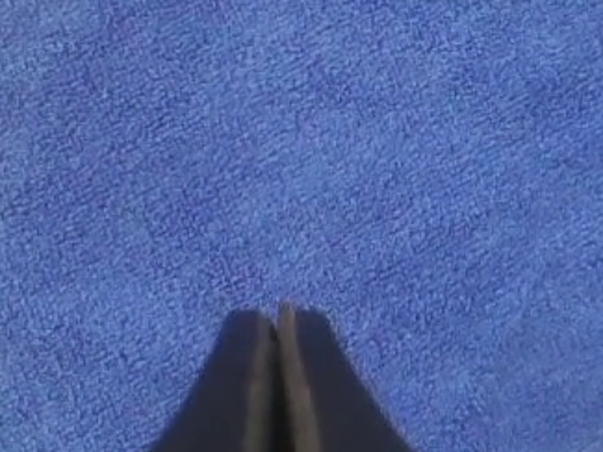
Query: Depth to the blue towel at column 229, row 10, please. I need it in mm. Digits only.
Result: 169
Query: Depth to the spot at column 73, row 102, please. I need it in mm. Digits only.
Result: 168
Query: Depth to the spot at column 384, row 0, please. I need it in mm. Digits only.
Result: 171
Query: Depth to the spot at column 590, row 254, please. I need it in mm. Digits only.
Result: 175
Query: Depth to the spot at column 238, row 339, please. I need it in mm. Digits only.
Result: 107
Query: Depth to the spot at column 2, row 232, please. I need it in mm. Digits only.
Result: 168
